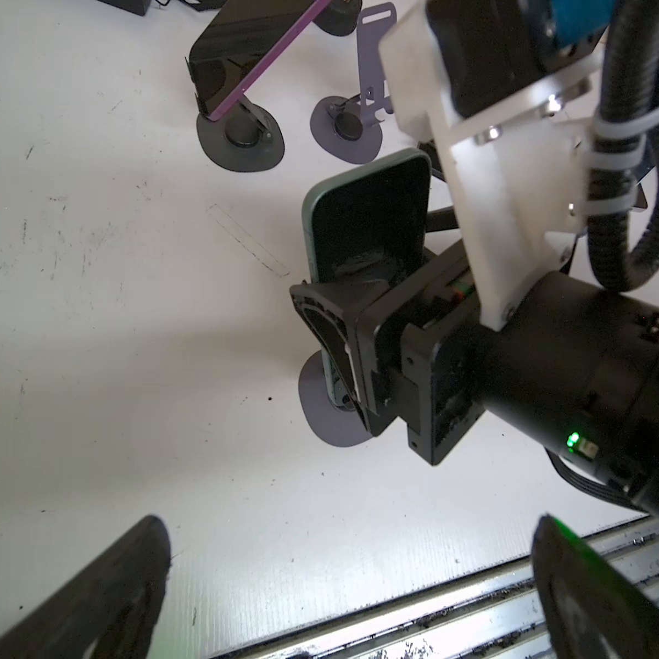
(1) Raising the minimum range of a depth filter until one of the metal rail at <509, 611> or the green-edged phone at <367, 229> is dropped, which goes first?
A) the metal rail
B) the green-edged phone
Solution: B
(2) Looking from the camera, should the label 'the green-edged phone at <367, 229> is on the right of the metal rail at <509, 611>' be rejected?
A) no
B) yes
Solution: B
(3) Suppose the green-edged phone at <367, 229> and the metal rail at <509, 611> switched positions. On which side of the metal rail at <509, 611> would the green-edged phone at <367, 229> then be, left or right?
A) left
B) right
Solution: B
